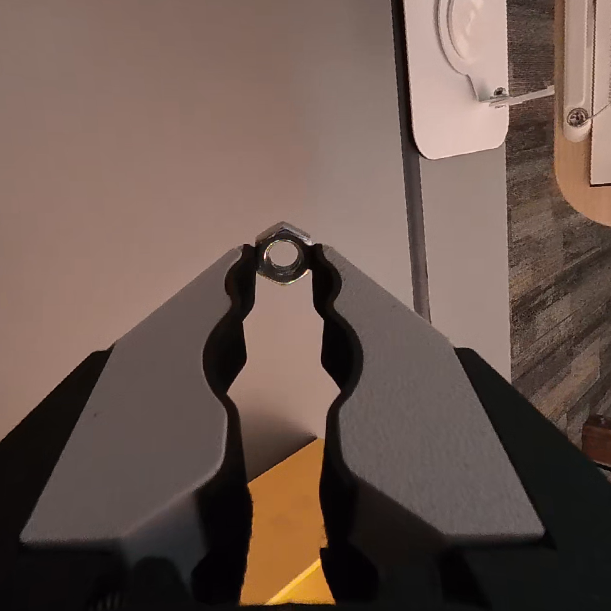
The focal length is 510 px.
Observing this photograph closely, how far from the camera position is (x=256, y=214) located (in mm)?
337

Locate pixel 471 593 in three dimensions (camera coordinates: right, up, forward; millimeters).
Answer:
(19, -34, 61)

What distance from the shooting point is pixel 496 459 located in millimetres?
75

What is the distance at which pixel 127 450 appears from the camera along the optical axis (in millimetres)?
74

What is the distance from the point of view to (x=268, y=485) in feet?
1.148

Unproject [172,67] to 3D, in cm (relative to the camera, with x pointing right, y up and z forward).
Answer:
(-7.8, 13.7, 28.5)

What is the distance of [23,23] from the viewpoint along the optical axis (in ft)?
0.761

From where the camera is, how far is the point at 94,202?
0.265 m

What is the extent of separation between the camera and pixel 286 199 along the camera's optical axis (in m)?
0.353

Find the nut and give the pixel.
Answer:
[280,258]

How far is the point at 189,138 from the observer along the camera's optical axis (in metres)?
0.297
